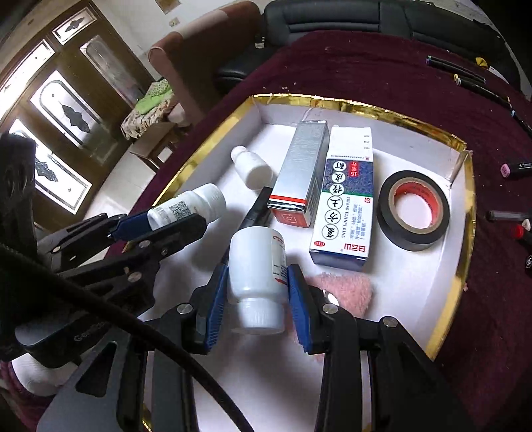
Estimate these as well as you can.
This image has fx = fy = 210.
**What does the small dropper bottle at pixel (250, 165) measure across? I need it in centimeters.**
Maybe 2.4 centimeters.

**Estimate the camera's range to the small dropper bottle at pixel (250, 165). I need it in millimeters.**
Its depth is about 160 millimeters.

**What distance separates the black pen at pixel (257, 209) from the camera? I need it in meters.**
0.159 meters, roughly.

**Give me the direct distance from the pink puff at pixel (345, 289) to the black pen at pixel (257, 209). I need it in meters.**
They're about 0.088 meters apart.

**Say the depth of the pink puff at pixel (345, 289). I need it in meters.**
Its depth is about 0.105 meters.

